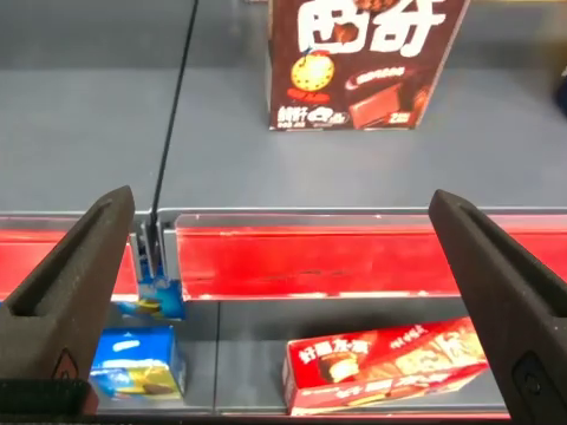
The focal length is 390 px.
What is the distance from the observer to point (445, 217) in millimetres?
117

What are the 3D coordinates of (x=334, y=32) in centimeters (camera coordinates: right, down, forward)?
(2.4, -8.7, 18.7)

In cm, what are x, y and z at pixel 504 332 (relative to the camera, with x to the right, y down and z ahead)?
(4.9, 2.7, 8.9)

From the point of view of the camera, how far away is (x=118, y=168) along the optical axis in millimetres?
207

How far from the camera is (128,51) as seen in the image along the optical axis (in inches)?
10.98

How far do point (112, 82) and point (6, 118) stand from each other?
0.229 feet

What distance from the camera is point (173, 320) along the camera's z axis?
56.0cm

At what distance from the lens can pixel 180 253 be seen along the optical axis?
190 millimetres

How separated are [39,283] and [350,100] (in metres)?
0.18

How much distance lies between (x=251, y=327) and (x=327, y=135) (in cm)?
40.0

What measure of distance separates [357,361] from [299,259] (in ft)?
0.99

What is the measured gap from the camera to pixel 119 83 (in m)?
0.26

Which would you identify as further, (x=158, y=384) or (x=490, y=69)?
(x=158, y=384)

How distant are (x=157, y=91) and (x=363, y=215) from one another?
0.520ft

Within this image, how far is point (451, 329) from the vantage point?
1.573 ft

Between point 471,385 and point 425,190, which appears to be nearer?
point 425,190

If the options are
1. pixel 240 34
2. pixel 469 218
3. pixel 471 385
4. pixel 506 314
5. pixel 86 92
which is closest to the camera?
pixel 506 314

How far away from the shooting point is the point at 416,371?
0.45 metres

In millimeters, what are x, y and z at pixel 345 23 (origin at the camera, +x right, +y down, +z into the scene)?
(29, -90, 184)

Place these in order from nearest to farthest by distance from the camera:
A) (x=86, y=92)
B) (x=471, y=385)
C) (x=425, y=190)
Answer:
(x=425, y=190), (x=86, y=92), (x=471, y=385)

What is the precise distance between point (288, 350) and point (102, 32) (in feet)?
1.24

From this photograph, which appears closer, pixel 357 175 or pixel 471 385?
pixel 357 175

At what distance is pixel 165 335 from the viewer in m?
0.44
